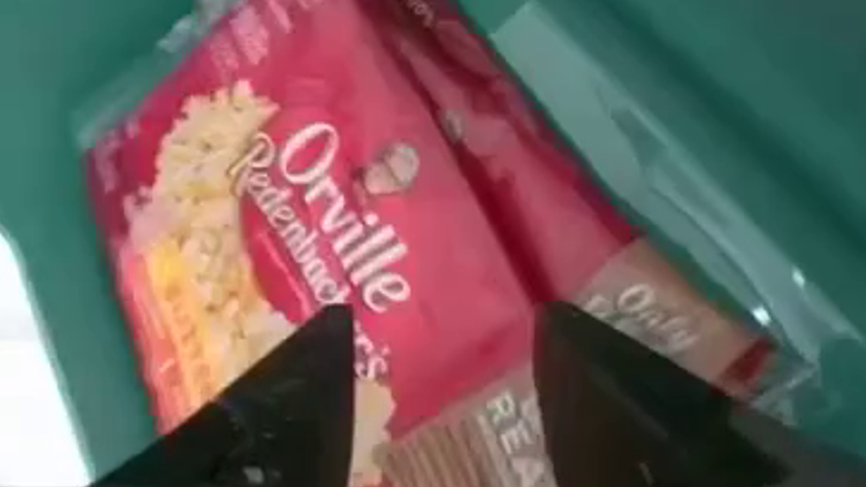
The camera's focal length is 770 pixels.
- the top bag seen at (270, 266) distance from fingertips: 8.5 cm.
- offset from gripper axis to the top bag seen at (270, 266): Left 3.3 cm; down 2.5 cm.
